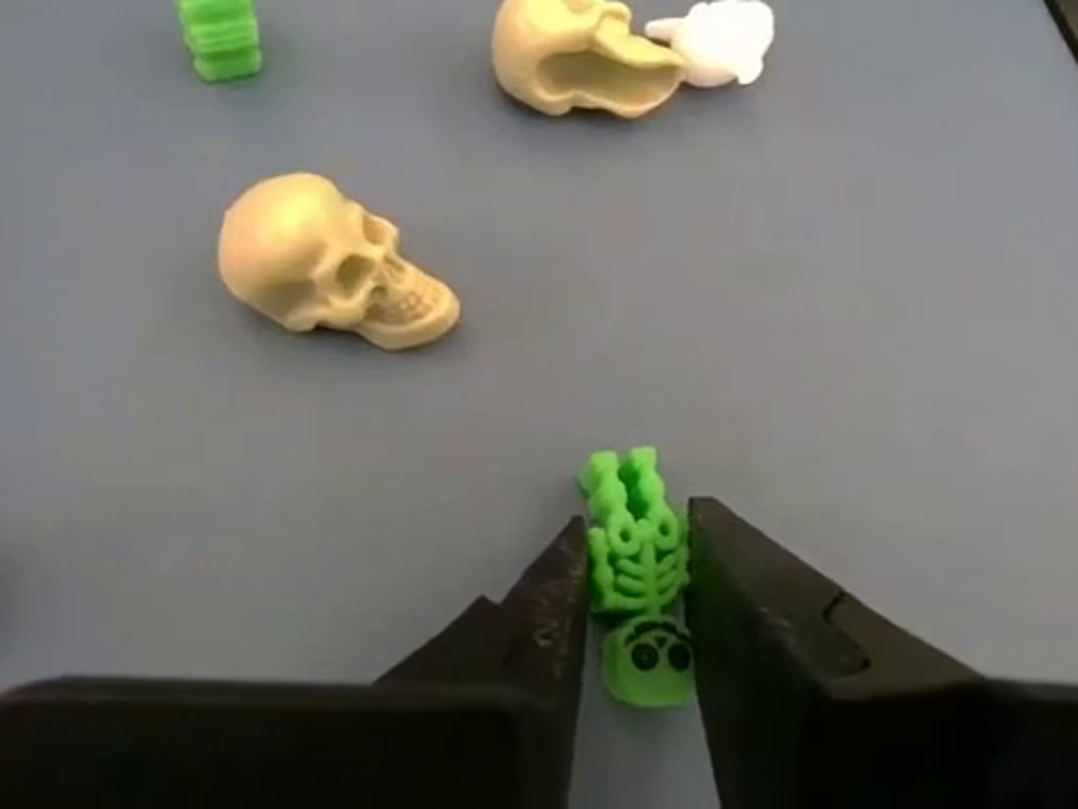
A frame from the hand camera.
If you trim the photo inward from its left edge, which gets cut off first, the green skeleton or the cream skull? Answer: The cream skull
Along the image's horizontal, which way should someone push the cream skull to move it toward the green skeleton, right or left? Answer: Right
